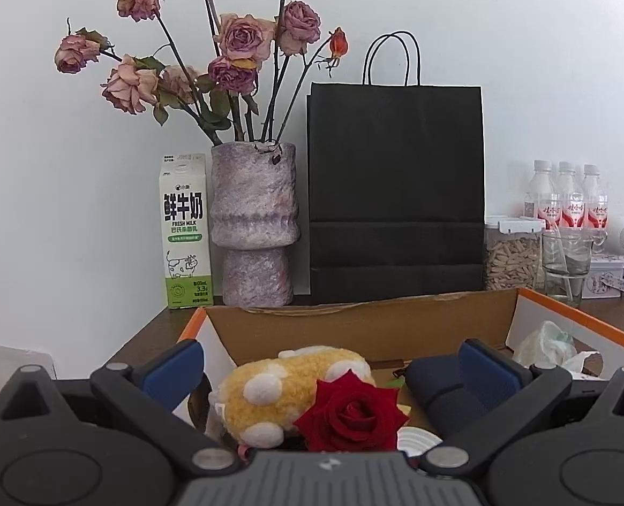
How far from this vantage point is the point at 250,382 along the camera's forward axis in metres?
0.224

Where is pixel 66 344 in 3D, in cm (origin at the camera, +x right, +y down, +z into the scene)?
(-52.1, 19.4, 71.6)

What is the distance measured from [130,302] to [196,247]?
229 mm

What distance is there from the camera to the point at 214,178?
556 millimetres

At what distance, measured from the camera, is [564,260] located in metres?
0.519

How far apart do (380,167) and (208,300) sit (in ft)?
1.058

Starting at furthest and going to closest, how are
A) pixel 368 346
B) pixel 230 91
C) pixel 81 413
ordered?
pixel 230 91 → pixel 368 346 → pixel 81 413

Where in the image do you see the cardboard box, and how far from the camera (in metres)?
(366, 322), 0.374 metres

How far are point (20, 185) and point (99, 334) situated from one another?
35.5cm

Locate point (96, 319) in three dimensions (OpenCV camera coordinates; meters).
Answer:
(-0.426, 0.133, 0.703)

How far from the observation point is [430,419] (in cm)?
26.5

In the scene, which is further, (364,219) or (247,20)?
(364,219)

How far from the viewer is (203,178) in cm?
57.0

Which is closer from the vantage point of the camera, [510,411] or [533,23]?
[510,411]

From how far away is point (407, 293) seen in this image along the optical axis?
562mm

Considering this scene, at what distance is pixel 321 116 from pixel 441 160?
0.591 ft

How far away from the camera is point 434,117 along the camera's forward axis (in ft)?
1.740

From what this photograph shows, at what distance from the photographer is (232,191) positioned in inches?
21.17
